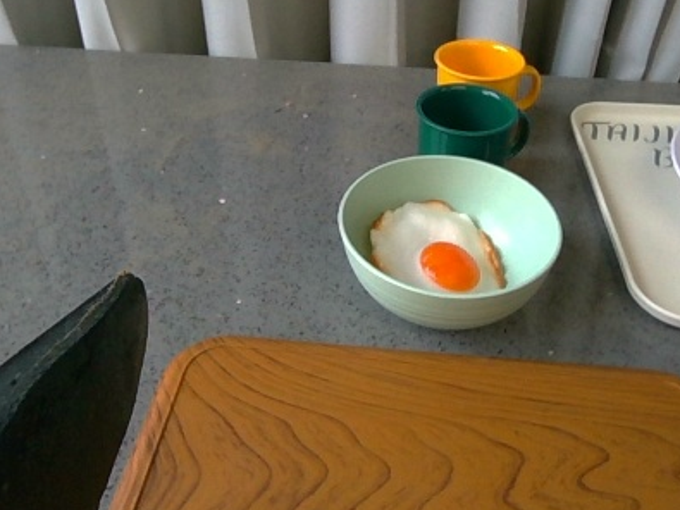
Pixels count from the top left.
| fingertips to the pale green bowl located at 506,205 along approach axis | 29.1 cm |
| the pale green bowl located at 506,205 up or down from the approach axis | Down |
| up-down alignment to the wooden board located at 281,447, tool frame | Down by 21.3 cm |
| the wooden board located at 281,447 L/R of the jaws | Left |
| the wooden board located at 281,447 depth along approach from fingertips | 13.5 cm |
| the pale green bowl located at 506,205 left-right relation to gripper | Right |
